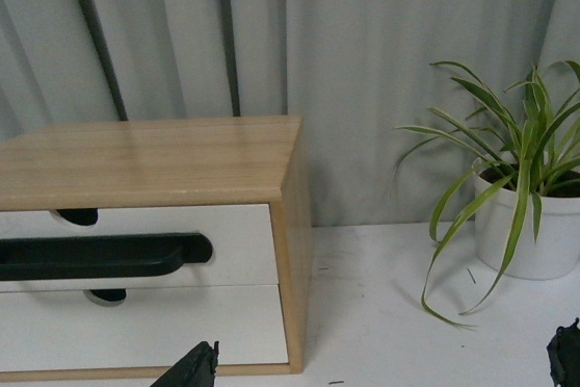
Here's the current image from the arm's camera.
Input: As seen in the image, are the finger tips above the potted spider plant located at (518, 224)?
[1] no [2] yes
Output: 1
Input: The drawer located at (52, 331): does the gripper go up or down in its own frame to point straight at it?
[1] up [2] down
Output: 2
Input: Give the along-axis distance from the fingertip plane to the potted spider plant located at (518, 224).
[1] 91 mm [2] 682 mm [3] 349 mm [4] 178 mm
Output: 3
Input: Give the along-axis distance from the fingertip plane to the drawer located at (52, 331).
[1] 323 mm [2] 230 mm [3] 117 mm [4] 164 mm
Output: 2
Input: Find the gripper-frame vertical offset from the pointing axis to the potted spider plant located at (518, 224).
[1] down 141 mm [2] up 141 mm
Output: 1
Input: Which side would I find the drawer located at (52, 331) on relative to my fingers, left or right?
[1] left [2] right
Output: 1
